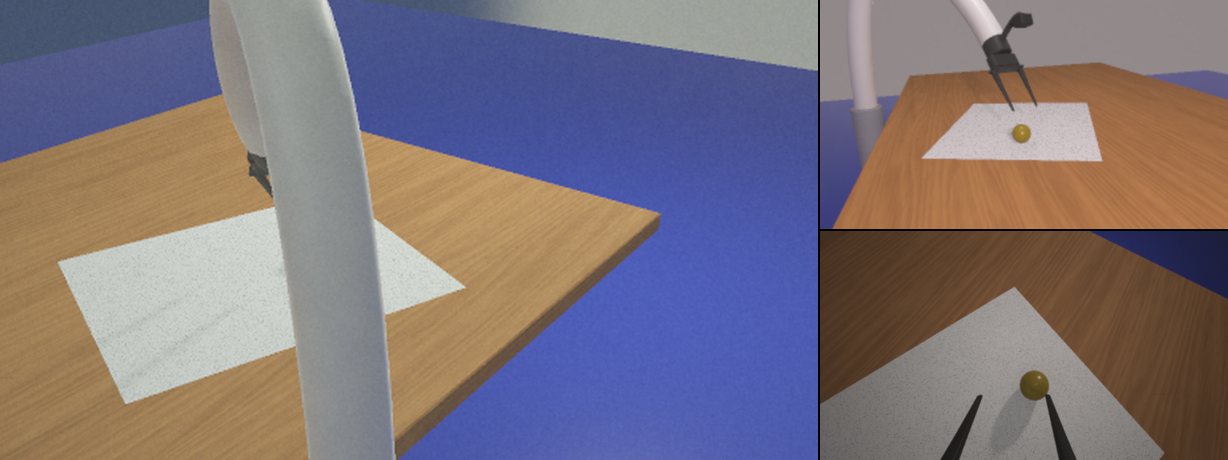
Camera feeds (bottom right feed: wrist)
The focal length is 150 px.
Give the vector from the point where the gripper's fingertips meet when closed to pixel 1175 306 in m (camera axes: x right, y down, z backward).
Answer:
(0.323, -0.137, -0.144)

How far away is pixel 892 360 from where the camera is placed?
23.8cm

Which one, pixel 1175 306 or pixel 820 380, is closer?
pixel 820 380

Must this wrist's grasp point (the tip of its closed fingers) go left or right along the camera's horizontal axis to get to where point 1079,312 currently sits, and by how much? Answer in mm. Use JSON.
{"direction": "right", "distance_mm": 118}

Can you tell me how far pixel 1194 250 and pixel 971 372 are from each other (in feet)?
8.336

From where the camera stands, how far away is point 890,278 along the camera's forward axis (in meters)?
0.283

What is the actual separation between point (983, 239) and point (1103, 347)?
0.334 meters

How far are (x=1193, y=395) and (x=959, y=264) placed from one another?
0.486 meters

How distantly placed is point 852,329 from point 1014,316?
0.876 feet

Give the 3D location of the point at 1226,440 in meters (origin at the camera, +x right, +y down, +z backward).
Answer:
(0.316, 0.148, -0.238)

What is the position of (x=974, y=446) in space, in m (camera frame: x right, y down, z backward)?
(-0.068, 0.141, -0.210)

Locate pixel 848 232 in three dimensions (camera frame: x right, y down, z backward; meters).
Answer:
(-0.357, -0.230, -0.309)

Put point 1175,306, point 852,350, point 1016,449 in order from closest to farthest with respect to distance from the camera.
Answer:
point 1016,449 → point 852,350 → point 1175,306

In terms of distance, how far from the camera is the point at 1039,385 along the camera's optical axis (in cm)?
20.1

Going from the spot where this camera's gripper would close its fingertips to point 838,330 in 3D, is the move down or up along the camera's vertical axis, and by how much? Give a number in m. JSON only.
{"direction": "up", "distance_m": 0.080}

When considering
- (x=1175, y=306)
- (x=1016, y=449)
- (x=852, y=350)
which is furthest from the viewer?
(x=1175, y=306)

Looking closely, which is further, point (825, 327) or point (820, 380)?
point (825, 327)

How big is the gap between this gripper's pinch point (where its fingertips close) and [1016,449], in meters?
0.100

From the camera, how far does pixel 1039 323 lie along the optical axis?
277mm

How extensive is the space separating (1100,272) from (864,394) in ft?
1.534

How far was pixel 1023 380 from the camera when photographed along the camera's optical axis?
21.0cm

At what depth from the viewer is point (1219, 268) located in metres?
1.543

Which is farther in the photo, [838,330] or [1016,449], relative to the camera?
[838,330]

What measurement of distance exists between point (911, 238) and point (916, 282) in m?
0.116

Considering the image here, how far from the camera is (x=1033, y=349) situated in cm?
26.1

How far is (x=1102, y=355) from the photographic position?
0.267m

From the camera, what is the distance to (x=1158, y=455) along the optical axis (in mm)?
224
